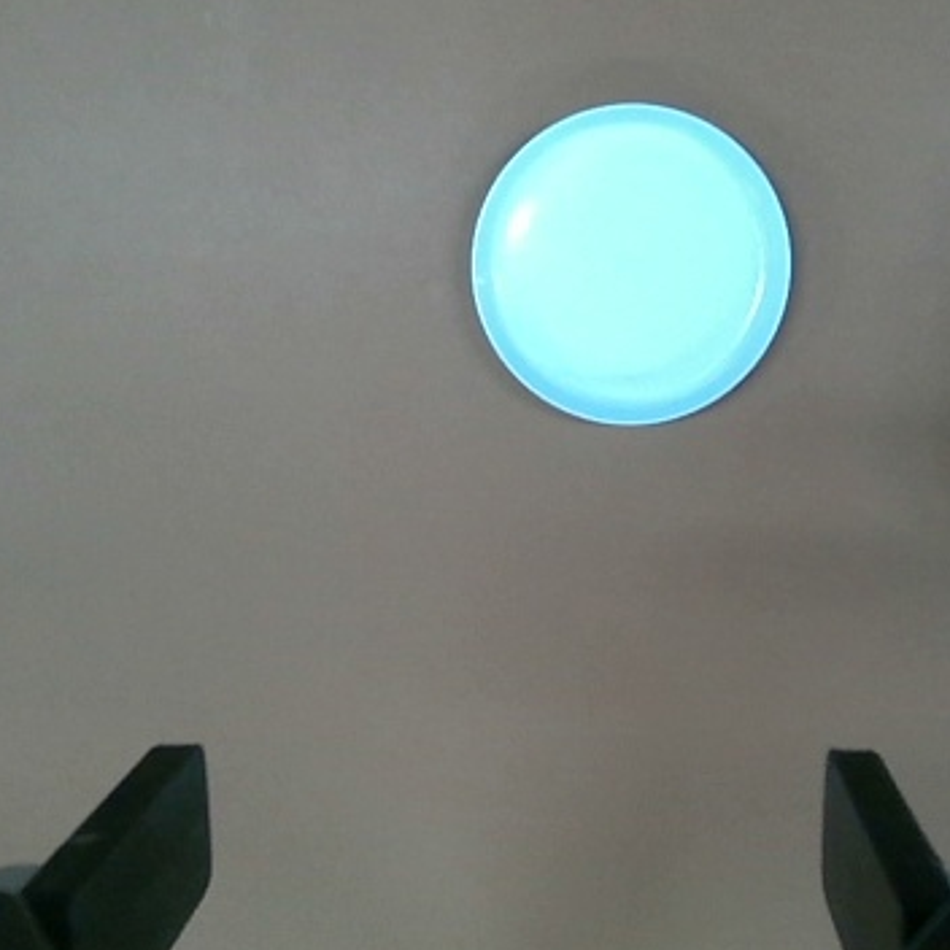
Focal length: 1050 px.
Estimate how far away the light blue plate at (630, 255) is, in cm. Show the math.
True size ≈ 18.6 cm
Edge pixels: (631, 106), (631, 425)
Apparent size = 425 - 106 = 319 px
Depth = focal length × true size / apparent size = 1050 × 18.6 / 319 = 61.2 cm
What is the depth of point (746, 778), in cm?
67.0
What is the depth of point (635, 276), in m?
0.62
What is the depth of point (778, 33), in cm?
61.0
